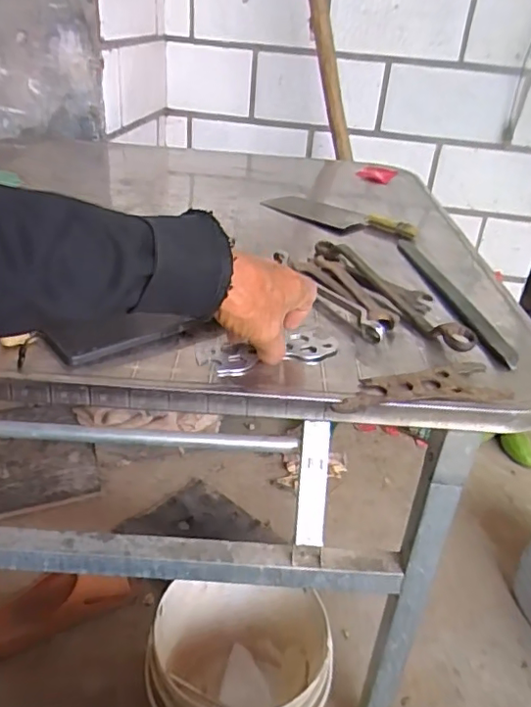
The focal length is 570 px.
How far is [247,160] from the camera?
1.101 m

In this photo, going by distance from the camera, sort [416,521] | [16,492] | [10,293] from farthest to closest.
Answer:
[16,492]
[416,521]
[10,293]

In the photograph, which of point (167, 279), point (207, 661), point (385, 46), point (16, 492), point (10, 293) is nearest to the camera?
point (10, 293)

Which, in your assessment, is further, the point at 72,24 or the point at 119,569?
the point at 72,24

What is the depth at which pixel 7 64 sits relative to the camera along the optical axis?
1088 millimetres

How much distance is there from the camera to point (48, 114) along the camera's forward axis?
3.740ft

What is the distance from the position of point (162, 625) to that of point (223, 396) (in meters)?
0.405

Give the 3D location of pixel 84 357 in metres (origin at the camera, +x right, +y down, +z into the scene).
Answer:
(-0.145, 0.004, 0.456)

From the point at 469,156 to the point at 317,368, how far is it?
1053 millimetres

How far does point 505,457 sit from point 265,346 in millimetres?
955

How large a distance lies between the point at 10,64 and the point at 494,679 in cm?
133.5

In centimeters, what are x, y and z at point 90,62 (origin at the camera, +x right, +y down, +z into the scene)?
(-32.8, -54.6, 106.5)

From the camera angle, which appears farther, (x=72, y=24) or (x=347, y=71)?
(x=347, y=71)

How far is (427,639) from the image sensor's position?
85.9 cm

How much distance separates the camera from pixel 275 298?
1.385 ft

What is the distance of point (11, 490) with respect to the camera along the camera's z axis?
1038 mm

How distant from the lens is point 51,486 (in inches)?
41.87

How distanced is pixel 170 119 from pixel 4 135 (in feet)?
1.400

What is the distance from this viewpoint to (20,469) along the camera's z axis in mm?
1106

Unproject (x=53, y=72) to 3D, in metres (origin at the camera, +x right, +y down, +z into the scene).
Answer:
(-0.406, -0.537, 1.088)

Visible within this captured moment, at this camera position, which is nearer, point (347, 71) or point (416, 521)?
point (416, 521)

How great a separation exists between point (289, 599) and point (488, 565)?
39.4cm

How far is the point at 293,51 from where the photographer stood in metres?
1.336
